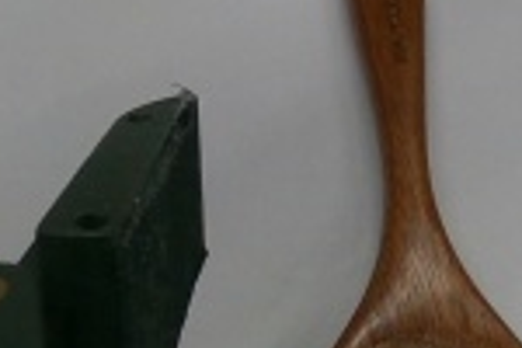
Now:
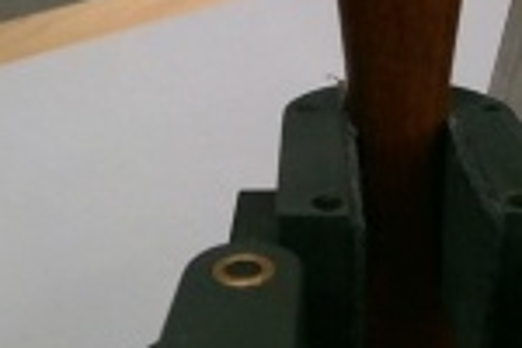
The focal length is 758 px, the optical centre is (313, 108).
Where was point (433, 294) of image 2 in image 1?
moved
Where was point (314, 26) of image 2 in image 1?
out of view
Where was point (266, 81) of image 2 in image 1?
out of view
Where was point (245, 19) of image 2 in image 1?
out of view
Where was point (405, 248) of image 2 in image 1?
moved
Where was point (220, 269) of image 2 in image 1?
on the gripper
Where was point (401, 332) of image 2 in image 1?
moved
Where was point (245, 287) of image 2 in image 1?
on the gripper
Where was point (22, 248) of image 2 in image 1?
out of view
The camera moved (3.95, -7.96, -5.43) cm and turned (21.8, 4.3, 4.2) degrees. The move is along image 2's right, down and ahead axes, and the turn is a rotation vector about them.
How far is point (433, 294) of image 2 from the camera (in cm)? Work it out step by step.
Match in image 1: it moved, so can't triangulate
Depth ≈ 10.2 cm
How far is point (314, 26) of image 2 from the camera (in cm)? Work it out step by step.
Match in image 1: out of view, so can't triangulate
Depth ≈ 54.4 cm
